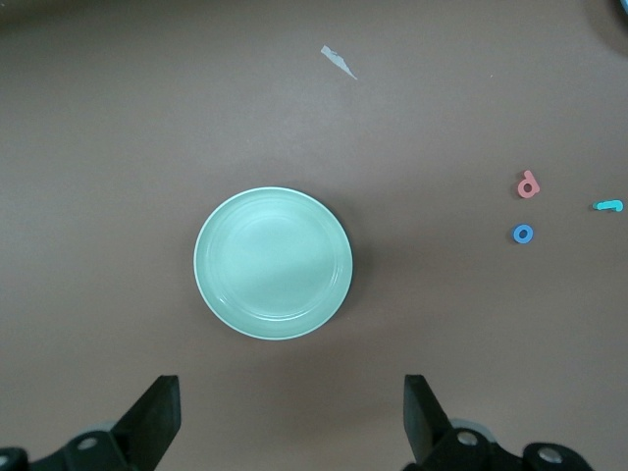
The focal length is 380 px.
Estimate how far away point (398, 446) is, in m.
0.555
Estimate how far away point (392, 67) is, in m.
0.451
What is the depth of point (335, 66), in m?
0.452
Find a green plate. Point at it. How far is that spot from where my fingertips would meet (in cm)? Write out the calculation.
Where the fingertips would meet: pixel (293, 383), depth ~ 16.4 cm
Green plate: pixel (273, 262), depth ~ 49.5 cm
Ahead = object depth - fingertip depth = 49.5 - 16.4 = 33.1 cm
Right of the fingertips ~ -4.7 cm
Down from the fingertips ~ -3.3 cm
Total distance = sqrt(ahead**2 + right**2 + down**2) = sqrt(33.1**2 + (-4.7)**2 + (-3.3)**2) = 33.6 cm
